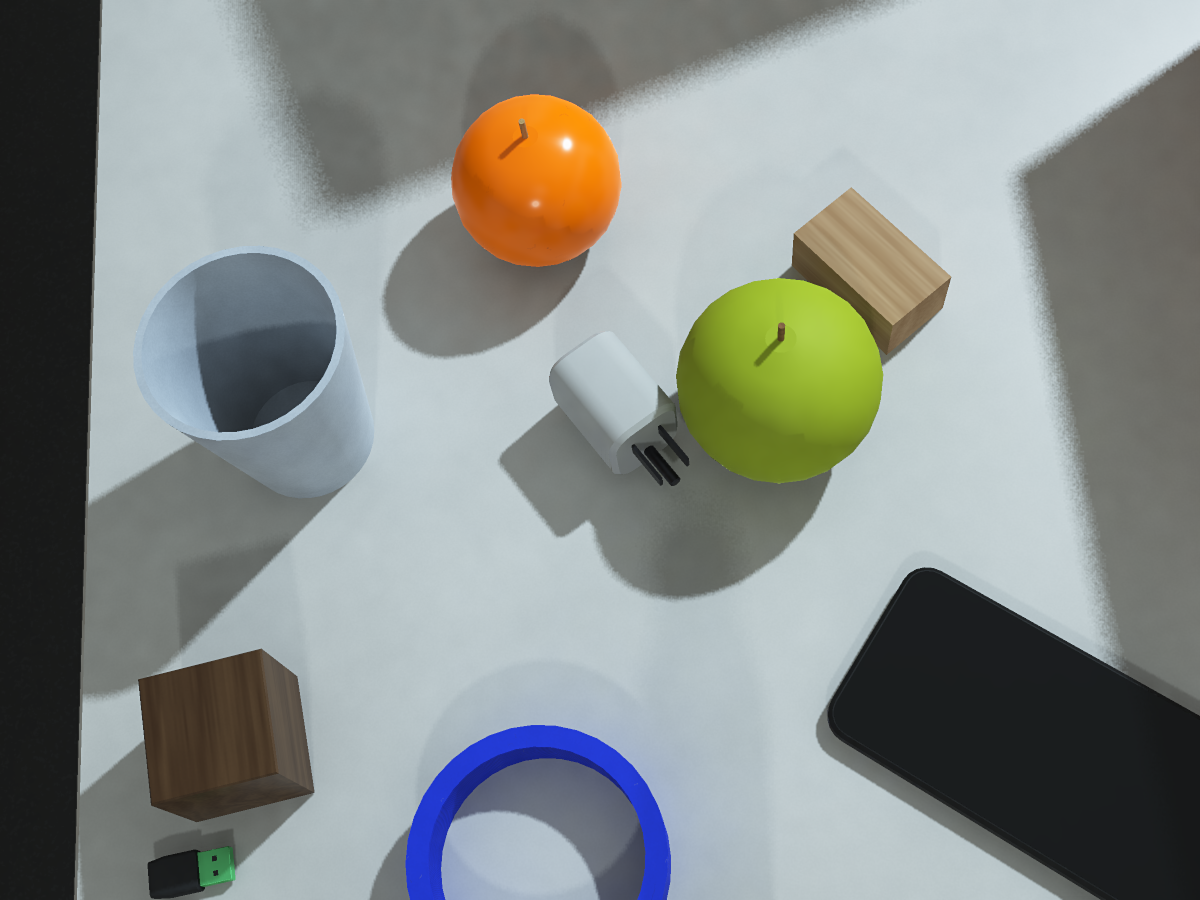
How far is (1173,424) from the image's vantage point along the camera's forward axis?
551 mm

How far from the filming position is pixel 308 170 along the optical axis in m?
0.634

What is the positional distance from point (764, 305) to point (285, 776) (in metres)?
0.238

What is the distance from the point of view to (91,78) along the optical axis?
4.875 ft

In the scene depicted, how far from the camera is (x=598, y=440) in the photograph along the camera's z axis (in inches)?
21.25

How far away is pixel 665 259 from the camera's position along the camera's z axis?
599 mm

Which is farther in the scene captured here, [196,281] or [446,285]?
[446,285]

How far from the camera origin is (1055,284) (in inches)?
22.76

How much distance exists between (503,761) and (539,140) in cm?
23.7

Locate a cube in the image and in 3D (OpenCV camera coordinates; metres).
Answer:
(224, 736), at (-0.131, 0.100, 0.493)

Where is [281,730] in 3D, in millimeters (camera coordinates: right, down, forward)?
(-114, 100, 504)

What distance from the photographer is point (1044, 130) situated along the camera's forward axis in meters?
0.606

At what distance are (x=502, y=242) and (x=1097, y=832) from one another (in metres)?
0.311

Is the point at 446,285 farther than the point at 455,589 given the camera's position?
Yes

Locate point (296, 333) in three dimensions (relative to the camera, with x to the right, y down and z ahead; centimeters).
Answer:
(-12.0, -4.6, 55.8)

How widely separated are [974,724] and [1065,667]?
40mm

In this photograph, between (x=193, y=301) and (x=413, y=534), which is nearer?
(x=193, y=301)

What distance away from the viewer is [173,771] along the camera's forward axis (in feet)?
1.608

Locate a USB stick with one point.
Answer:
(190, 872)
